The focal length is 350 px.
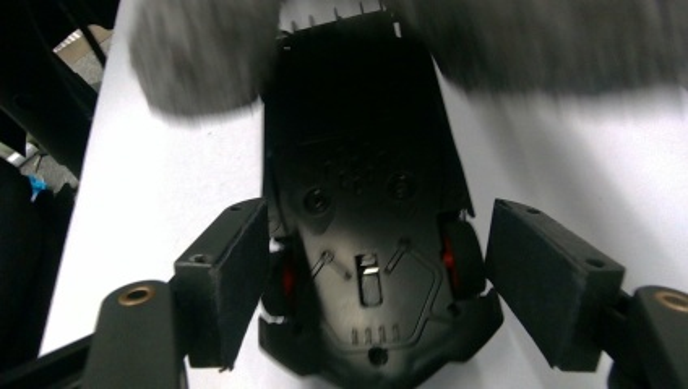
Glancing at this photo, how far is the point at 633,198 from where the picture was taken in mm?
129

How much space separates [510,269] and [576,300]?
0.020 m

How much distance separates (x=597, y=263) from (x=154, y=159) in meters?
0.179

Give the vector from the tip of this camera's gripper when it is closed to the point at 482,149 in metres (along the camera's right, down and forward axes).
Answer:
(0.050, -0.025, 0.037)

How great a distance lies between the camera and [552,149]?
0.144m

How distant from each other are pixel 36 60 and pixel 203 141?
0.313m

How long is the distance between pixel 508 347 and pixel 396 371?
0.050 m

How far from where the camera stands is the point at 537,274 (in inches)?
2.78

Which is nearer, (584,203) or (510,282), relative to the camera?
(510,282)

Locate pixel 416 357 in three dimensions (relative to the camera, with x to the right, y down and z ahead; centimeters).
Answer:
(1.7, 3.8, 8.1)

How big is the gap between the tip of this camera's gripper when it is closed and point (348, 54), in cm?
5.4

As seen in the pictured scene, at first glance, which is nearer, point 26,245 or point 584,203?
point 584,203

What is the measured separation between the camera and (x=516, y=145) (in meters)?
0.148

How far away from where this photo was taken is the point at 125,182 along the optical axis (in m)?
0.168

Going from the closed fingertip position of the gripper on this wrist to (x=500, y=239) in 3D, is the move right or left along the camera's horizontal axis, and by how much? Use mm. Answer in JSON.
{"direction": "right", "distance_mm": 29}

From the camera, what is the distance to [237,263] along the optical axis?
2.77 inches

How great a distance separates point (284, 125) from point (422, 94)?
43mm

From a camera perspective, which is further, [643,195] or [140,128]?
[140,128]

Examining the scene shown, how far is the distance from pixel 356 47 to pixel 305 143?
0.039 m

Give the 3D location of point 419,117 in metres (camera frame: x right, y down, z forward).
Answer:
(0.022, -0.022, 0.101)

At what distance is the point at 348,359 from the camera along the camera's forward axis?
0.083 m

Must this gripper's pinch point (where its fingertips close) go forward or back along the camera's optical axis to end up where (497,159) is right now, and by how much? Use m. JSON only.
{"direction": "forward", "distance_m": 0.034}

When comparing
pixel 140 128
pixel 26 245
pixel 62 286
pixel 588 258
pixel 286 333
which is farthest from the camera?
pixel 26 245

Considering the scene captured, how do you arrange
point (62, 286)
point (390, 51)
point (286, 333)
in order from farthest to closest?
point (62, 286), point (390, 51), point (286, 333)

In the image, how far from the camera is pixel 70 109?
15.68 inches

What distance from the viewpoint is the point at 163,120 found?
0.607ft

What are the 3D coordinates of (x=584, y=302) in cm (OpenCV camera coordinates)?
(4.2, 1.9, 6.0)
